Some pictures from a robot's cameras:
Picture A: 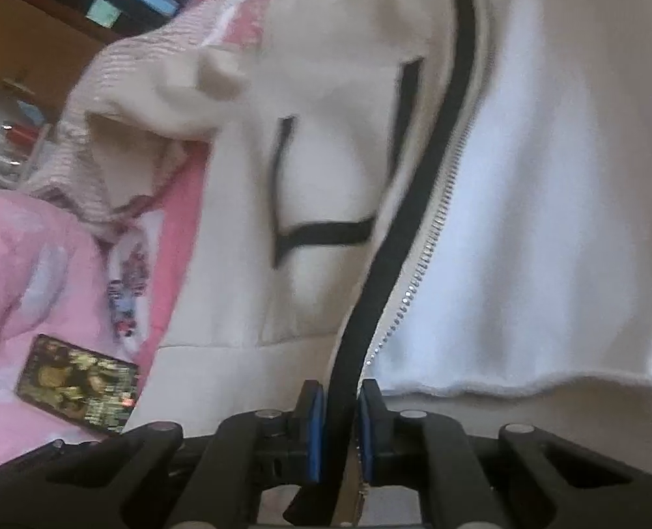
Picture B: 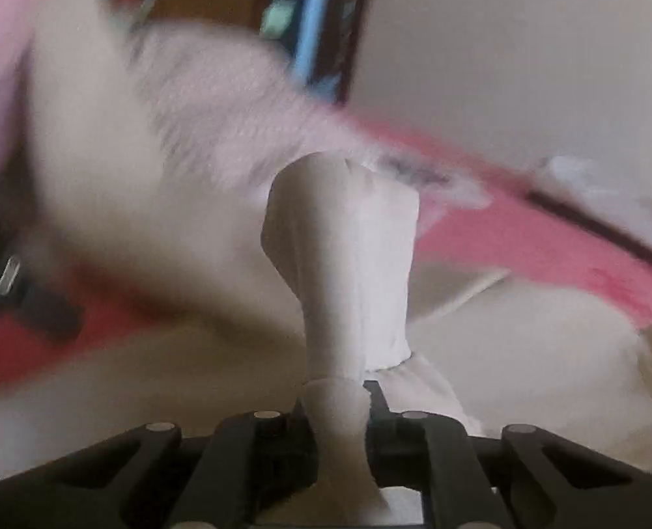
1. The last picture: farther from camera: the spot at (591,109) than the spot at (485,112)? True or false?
False.
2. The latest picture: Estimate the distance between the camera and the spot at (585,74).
Around 134.5 cm.
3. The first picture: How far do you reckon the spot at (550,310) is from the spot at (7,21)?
Around 267.0 cm.
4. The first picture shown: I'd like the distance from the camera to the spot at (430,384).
Around 18.2 cm.
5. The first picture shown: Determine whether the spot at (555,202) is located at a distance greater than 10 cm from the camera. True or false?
True.
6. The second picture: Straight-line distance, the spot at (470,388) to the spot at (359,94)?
Around 191.2 cm.
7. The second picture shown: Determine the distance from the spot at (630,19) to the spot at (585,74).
Around 25.8 cm.
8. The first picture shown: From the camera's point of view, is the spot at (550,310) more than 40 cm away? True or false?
False.
